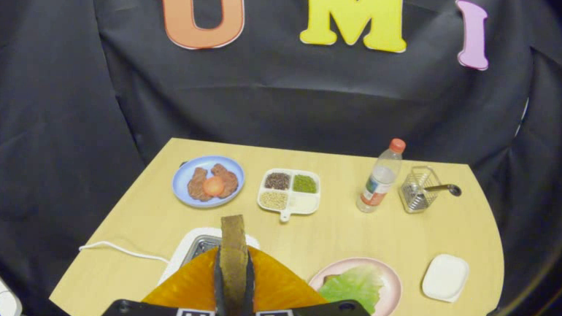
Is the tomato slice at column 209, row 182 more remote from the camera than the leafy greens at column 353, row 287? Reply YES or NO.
YES.
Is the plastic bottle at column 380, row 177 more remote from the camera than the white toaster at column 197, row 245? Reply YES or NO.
YES.
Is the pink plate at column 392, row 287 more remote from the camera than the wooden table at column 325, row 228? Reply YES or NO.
NO.
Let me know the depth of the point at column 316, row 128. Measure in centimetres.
85.1 centimetres.
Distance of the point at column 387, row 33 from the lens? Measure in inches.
23.7 inches.
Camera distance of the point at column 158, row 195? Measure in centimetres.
58.7 centimetres.
